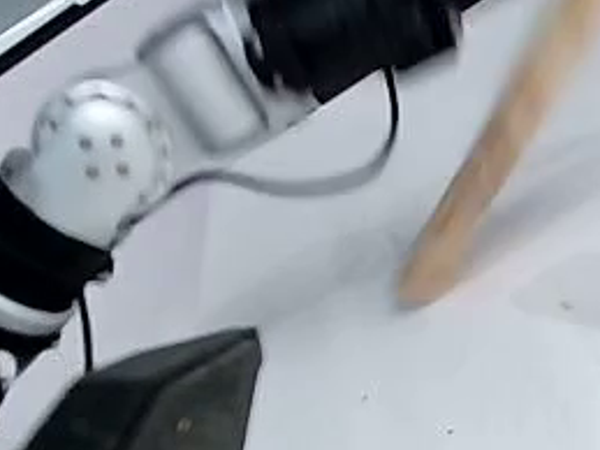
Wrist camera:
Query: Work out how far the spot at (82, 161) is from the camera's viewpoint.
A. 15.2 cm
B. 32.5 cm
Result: B
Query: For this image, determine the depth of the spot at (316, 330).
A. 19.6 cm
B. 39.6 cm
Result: B
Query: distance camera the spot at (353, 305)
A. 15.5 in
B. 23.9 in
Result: A
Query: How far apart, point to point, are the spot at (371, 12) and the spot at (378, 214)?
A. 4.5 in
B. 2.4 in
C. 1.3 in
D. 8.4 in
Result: D
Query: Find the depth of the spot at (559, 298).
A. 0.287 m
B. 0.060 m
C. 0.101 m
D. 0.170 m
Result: A
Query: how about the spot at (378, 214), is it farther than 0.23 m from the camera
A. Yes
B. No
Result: A
